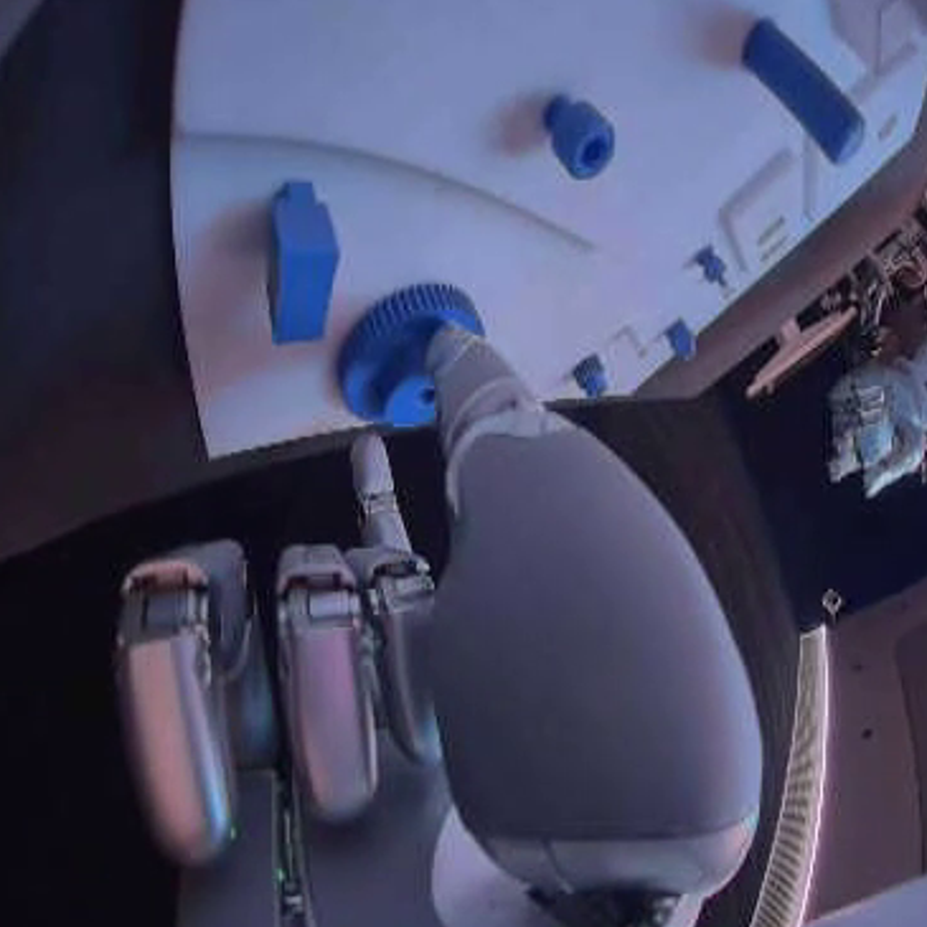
Quick question, how long is the blue block?
(A) 2.0cm
(B) 5.2cm
(C) 3.3cm
(D) 8.4cm
(C) 3.3cm
From this vantage point, how far off is the gear?
(A) 3.6cm
(B) 5.3cm
(C) 7.8cm
(D) 11.5cm
(D) 11.5cm
